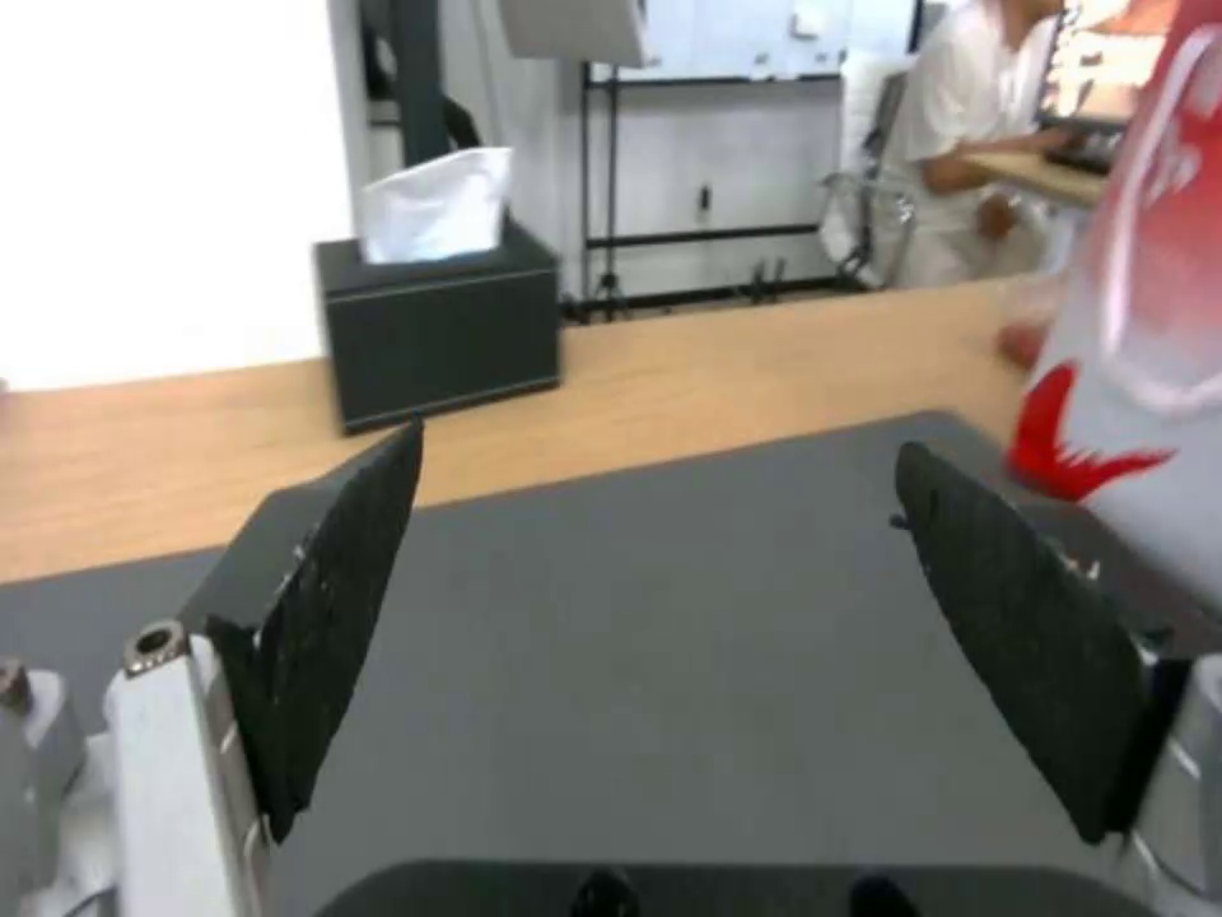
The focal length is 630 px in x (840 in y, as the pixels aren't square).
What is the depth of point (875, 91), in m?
2.244
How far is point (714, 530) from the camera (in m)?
0.390
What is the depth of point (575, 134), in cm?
235.2
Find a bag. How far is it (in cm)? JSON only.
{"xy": [1118, 434], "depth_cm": 39.8}
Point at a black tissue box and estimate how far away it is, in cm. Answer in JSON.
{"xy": [460, 333], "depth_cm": 48.6}
